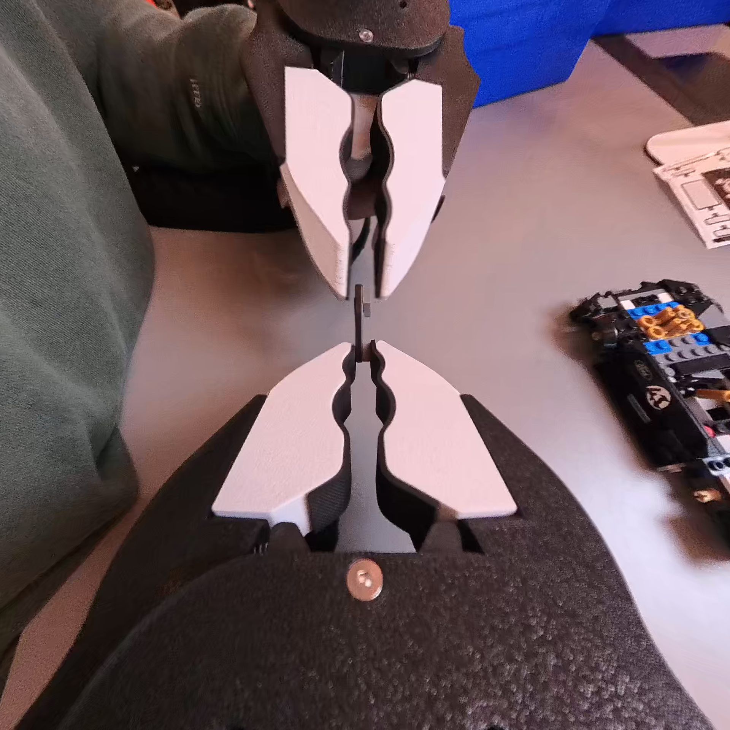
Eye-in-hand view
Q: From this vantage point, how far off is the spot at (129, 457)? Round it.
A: 18 centimeters
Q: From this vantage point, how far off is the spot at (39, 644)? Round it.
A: 14 centimeters
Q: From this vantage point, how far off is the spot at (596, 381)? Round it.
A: 19 centimeters
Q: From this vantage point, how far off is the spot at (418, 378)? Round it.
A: 10 centimeters
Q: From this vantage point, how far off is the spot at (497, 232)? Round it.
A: 26 centimeters
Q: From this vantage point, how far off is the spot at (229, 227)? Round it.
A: 27 centimeters
